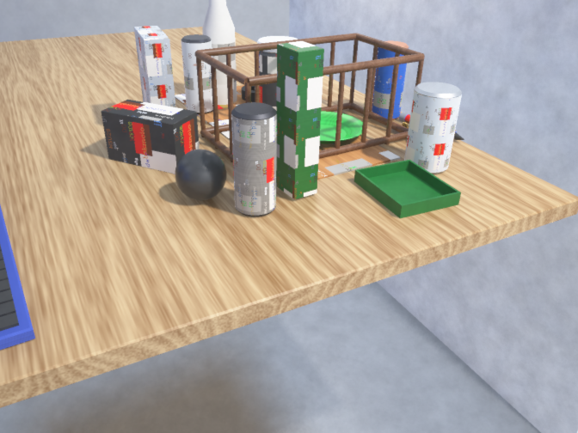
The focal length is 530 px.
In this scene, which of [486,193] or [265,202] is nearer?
[265,202]

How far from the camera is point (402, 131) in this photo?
35.93 inches

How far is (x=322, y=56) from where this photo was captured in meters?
0.627

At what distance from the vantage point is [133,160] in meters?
0.791

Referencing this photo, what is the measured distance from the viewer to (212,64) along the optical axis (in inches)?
30.50

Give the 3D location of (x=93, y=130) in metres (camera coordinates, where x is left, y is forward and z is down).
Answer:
(0.336, 0.914, -0.149)

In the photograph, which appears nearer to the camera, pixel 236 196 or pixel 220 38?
pixel 236 196

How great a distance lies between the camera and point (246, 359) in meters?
1.424

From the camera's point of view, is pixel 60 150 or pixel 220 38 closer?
pixel 60 150

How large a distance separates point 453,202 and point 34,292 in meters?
0.510

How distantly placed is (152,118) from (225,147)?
4.91 inches

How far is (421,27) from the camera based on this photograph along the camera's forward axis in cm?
128.9

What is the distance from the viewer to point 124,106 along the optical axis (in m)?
0.788

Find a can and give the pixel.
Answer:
(433, 125)

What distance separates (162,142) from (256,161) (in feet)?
0.631

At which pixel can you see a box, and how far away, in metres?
[155,65], 0.815 metres

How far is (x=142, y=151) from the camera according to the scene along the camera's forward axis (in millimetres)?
776

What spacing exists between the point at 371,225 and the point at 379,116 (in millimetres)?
367

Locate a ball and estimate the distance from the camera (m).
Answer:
(200, 174), 0.662 m

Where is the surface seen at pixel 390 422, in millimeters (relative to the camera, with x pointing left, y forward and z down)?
(-242, 1258, 488)
